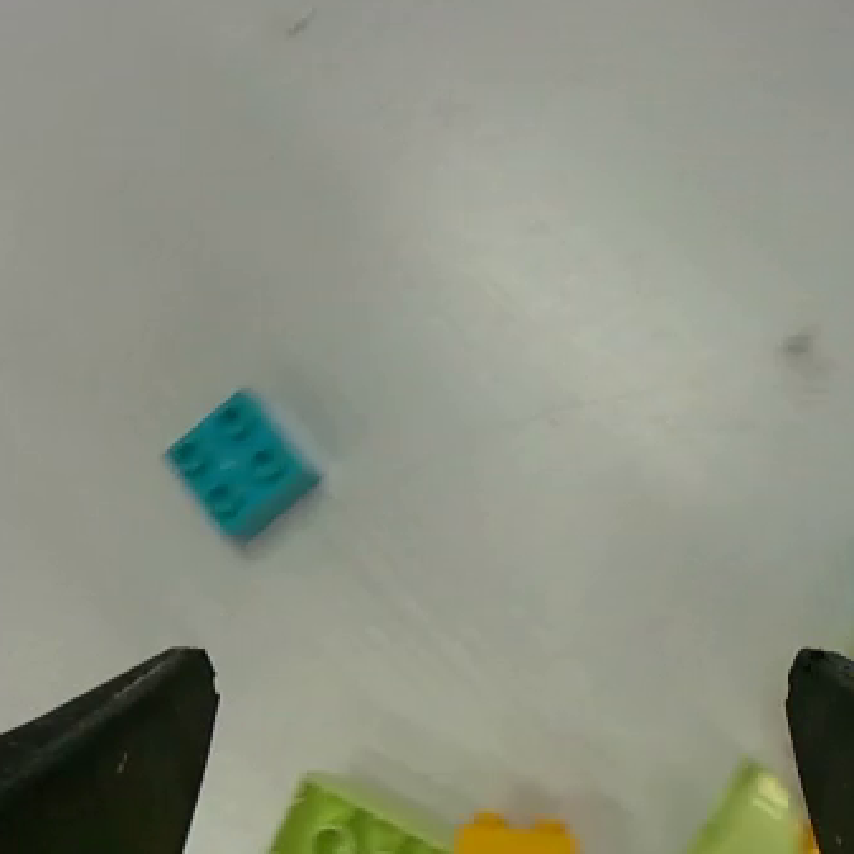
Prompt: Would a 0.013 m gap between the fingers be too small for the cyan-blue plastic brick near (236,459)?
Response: yes

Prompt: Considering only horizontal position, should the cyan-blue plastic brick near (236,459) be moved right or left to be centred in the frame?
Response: right

